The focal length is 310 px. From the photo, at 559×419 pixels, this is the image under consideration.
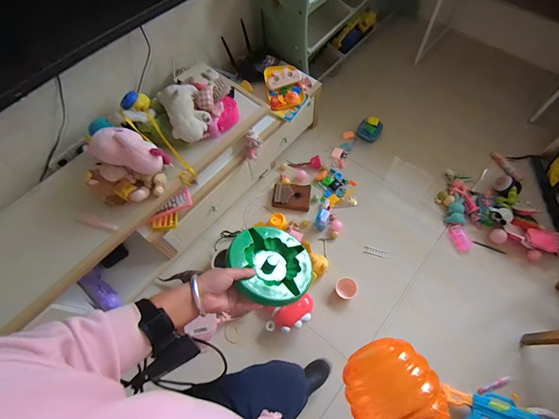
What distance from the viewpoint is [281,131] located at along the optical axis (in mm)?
1458

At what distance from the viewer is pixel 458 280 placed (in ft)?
4.352

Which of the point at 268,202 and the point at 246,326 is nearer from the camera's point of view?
the point at 246,326

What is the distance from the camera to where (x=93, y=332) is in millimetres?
374

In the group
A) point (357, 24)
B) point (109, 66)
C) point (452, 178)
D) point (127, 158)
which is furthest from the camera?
point (357, 24)

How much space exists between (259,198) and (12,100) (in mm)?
936

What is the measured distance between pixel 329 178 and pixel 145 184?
2.898ft

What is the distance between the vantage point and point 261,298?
0.519m

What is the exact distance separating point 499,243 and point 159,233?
1451 mm

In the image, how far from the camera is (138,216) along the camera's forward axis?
1.068 metres

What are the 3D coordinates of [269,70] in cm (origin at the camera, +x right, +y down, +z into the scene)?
(-4.4, -64.9, 147.3)

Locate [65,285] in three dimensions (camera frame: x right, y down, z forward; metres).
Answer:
(-0.668, 0.240, 0.990)

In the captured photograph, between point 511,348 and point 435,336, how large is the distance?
28.2 centimetres

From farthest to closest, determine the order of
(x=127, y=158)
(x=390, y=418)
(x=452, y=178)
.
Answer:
(x=452, y=178) > (x=127, y=158) > (x=390, y=418)

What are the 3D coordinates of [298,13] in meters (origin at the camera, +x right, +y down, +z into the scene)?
(0.084, -0.861, 1.386)

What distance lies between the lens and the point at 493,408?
3.445ft

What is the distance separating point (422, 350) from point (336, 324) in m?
0.354

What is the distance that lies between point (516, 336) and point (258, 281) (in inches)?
48.64

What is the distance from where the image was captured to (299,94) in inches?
56.40

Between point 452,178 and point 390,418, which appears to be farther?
point 452,178

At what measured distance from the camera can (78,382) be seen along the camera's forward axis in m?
0.199

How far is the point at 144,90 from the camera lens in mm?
1297

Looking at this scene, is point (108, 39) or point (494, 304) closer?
point (108, 39)
